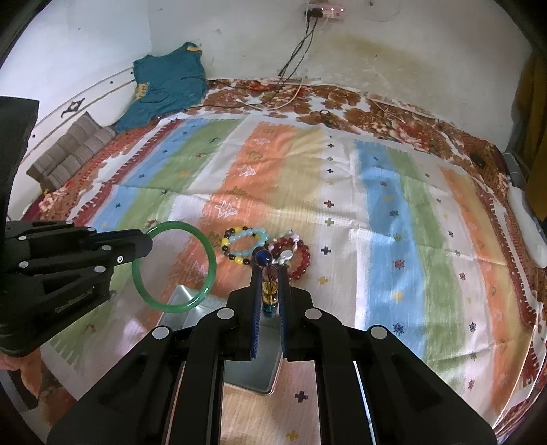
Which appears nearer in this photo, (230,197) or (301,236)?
(301,236)

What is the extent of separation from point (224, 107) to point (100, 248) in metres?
0.814

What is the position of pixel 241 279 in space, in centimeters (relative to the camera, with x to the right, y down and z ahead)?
(-4.8, 8.5, 31.3)

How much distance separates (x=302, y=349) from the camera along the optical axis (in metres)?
0.067

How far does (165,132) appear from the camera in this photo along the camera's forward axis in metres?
0.622

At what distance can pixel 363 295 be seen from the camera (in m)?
0.291

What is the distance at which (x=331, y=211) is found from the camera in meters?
0.400

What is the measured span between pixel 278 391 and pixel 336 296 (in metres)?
0.159

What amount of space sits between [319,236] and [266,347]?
0.207 metres

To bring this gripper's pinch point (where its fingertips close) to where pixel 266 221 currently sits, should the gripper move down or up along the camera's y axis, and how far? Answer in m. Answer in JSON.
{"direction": "up", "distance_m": 0.041}

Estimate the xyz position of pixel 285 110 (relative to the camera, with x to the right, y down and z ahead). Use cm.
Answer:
(4.7, -42.7, 71.3)

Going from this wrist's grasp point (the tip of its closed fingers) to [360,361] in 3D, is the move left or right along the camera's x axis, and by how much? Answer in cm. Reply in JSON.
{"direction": "right", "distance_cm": 3.2}

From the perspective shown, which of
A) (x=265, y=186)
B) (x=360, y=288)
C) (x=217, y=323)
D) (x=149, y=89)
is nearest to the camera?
(x=217, y=323)

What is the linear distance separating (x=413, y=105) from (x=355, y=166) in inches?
25.98

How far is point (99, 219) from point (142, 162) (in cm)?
22.4

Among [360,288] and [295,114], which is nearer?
[360,288]

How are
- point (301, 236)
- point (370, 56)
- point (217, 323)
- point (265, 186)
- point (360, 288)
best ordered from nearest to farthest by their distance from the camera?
point (217, 323) < point (360, 288) < point (301, 236) < point (265, 186) < point (370, 56)

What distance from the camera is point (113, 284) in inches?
10.84

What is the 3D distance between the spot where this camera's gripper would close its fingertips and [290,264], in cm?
20.3

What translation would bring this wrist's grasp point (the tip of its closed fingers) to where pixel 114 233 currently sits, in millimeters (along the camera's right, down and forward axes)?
(-125, -29, 1)

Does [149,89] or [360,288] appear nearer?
[360,288]

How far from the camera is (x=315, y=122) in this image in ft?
2.211

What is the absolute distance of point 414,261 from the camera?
0.324 metres

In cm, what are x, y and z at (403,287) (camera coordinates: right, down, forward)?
(22.2, 10.7, 29.7)

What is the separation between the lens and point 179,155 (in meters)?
0.518

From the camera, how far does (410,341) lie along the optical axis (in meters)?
0.237

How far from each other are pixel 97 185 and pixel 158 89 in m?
0.582
